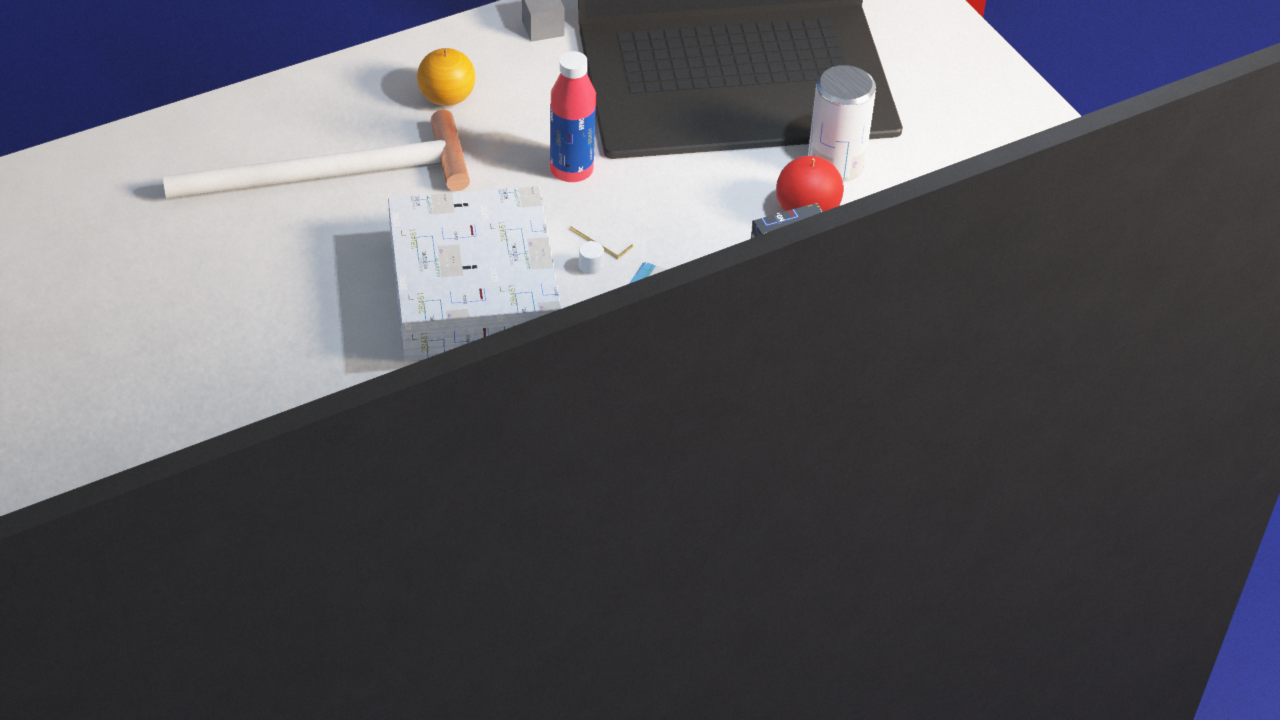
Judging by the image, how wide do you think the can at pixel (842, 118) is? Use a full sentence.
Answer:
The estimated width of the can at pixel (842, 118) is 0.06m.
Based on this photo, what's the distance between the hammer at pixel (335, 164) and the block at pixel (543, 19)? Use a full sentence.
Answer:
The distance of the hammer at pixel (335, 164) from the block at pixel (543, 19) is about 0.34m.
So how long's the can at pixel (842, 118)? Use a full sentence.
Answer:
End to end, the can at pixel (842, 118) spans about 0.11m.
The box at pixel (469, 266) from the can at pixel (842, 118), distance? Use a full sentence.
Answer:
The vector from the box at pixel (469, 266) to the can at pixel (842, 118) has a length of 0.45m.
